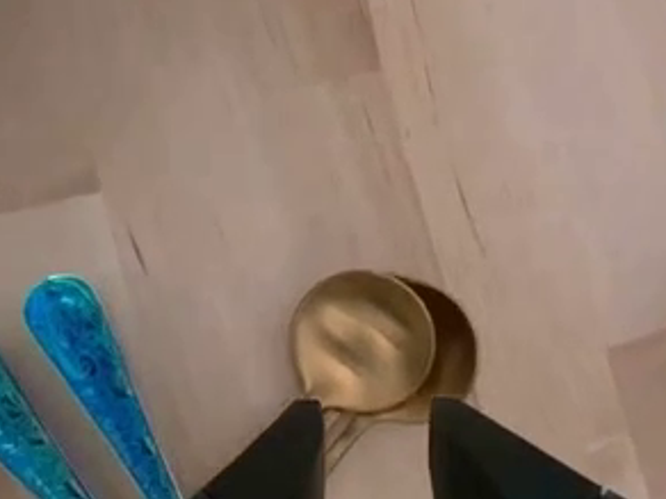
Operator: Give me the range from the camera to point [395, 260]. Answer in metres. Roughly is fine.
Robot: 0.23 m
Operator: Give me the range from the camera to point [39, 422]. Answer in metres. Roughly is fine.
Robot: 0.19 m
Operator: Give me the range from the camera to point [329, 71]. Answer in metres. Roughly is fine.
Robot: 0.23 m
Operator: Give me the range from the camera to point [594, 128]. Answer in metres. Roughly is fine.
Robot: 0.25 m
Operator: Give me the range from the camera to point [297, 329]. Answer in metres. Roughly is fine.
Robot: 0.21 m
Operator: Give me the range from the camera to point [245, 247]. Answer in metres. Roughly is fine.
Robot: 0.22 m
